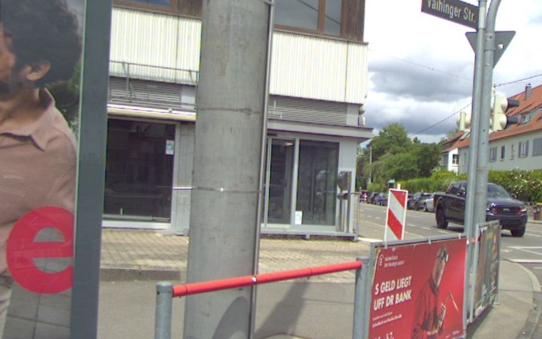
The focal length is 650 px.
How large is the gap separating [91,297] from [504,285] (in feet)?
19.1

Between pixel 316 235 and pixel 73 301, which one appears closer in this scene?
pixel 73 301

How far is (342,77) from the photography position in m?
15.2

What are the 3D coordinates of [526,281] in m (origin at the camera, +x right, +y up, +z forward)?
(3.96, -1.68, 9.85)

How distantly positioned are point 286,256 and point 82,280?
3699 millimetres

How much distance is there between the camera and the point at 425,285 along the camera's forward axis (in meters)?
4.96

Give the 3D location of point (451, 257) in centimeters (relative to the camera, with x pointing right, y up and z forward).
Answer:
(152, -72, 537)

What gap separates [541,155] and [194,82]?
52.5 metres

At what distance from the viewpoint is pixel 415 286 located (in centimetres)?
476

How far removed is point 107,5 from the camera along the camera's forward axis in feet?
9.28

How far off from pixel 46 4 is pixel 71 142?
1.79ft

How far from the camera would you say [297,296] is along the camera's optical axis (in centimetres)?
762

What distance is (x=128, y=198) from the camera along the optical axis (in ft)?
103

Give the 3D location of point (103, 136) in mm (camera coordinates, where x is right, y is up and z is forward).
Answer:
(-728, 137, 2840)

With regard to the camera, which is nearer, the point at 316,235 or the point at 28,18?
the point at 28,18

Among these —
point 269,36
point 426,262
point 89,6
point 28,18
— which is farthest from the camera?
point 426,262

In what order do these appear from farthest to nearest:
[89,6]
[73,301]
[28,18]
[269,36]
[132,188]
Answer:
[132,188]
[73,301]
[269,36]
[89,6]
[28,18]

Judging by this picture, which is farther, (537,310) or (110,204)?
(537,310)

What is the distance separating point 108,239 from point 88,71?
70cm

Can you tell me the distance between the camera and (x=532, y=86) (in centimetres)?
7248

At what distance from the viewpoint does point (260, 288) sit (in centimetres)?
802

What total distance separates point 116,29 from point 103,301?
461 cm

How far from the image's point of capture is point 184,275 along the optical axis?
8.36 metres
